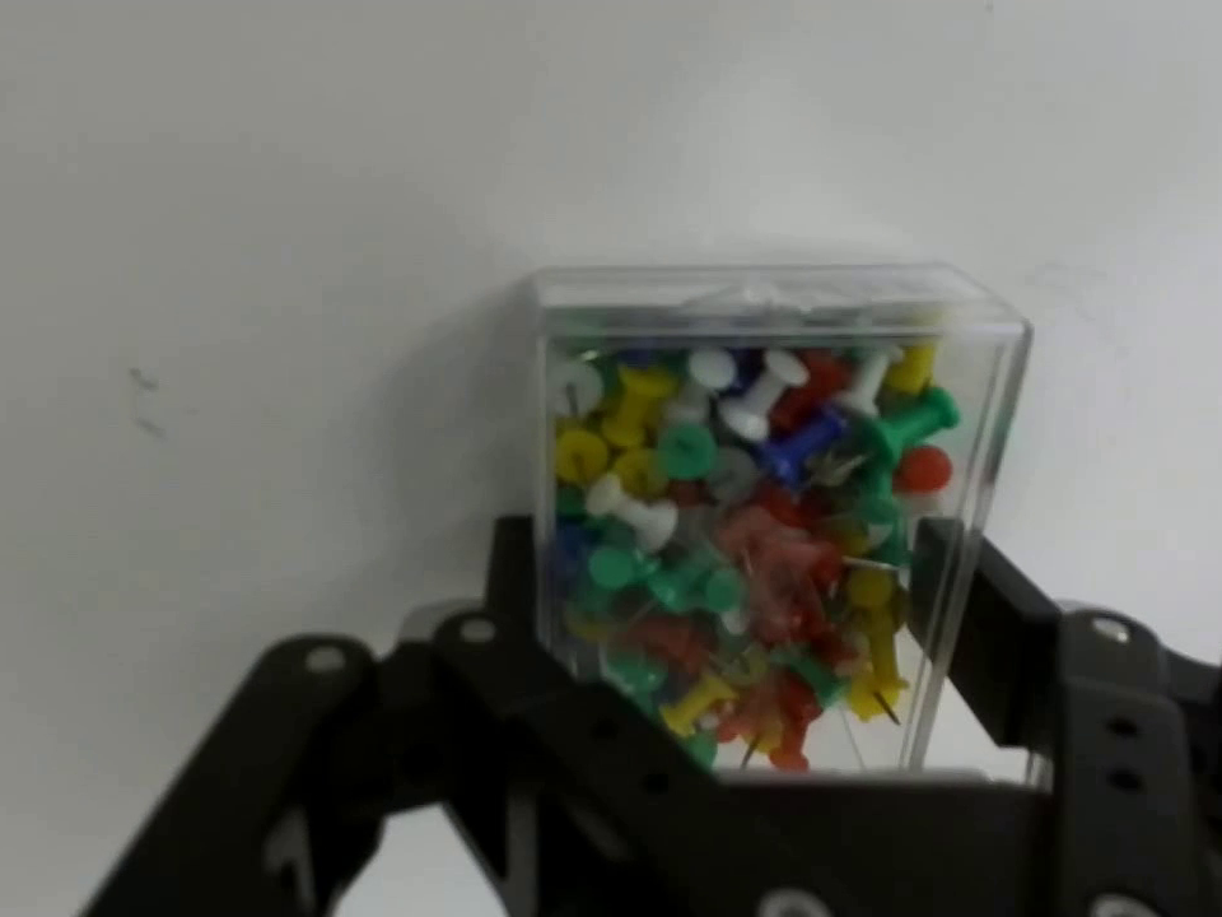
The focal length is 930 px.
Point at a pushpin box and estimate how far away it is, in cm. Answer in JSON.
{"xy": [775, 405], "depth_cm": 13.6}
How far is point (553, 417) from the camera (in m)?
0.135
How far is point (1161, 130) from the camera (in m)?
0.139
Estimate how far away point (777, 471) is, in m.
0.138
